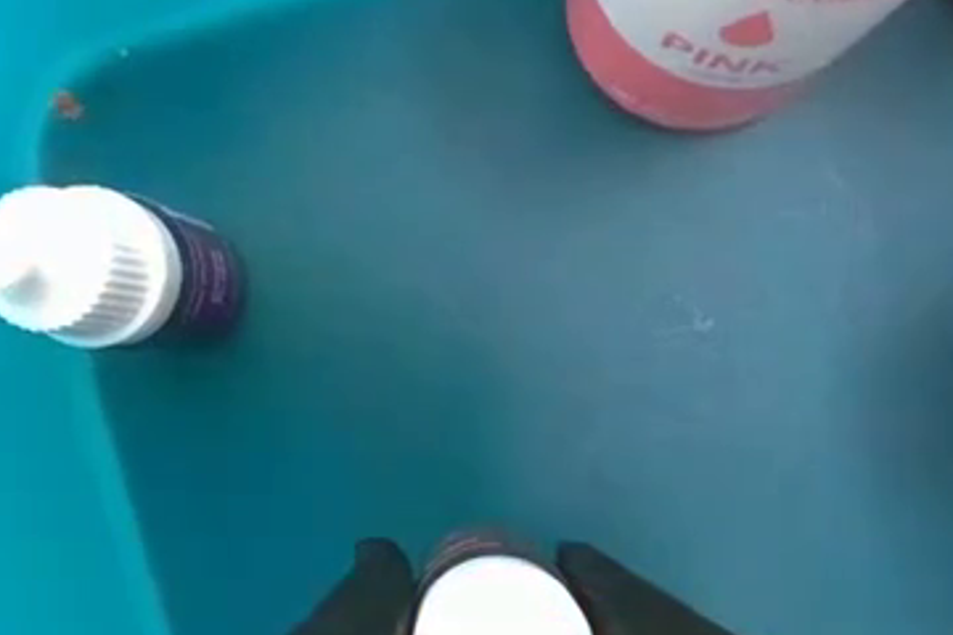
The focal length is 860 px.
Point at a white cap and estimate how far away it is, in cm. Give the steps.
Position in the image: (70, 252)
Opposite edges: (48, 331), (96, 185)
Span in the image = sqrt((96 - 48)^2 + (331 - 185)^2) = 154 px
Real span: about 1.6 cm
Depth = focal length * real span / span in the image = 860 * 1.6 / 154 = 8.9 cm
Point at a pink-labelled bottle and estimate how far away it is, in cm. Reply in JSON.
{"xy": [705, 22], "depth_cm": 8.3}
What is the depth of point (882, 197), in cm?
11.8
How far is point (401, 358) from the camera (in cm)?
12.8
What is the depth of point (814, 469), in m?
0.123
